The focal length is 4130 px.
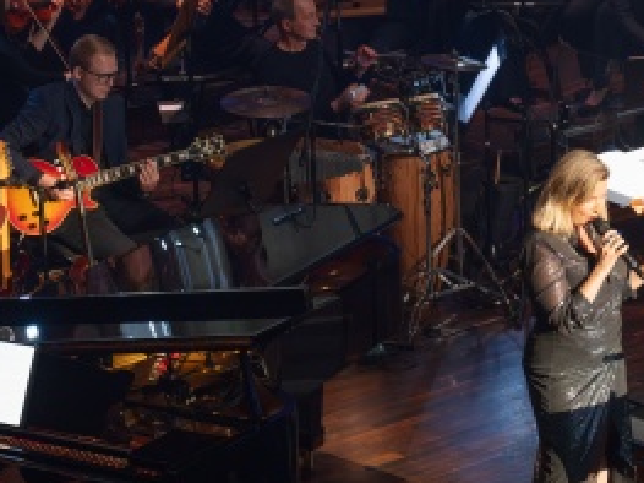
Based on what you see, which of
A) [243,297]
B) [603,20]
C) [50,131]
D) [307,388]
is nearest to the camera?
[243,297]

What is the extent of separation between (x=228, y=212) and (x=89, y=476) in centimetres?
430

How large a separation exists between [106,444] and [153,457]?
1.04 ft

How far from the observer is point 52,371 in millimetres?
11715

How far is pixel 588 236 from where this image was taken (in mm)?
12192

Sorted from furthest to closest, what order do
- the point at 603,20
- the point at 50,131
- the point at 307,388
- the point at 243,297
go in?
the point at 603,20 → the point at 50,131 → the point at 307,388 → the point at 243,297

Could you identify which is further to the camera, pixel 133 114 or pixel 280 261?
pixel 133 114

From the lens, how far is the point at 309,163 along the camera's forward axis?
680 inches

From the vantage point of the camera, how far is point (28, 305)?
40.0 ft

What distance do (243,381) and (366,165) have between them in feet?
19.9

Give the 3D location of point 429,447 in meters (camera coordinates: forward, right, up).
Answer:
(15.29, 0.40, -0.76)

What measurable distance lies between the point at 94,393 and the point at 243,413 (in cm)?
46

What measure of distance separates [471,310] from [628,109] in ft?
6.28

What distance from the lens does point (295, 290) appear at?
38.0 ft

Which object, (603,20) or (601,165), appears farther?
(603,20)

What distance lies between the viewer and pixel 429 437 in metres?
15.5

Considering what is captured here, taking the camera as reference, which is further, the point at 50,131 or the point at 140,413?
the point at 50,131

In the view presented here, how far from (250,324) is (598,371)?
118 cm

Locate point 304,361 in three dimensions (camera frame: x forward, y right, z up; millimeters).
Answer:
(14080, -58, -409)

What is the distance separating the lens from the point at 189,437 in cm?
1136

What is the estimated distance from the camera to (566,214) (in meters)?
12.2

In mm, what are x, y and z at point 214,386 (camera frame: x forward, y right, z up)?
(12158, -317, -425)

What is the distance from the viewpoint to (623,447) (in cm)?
1251
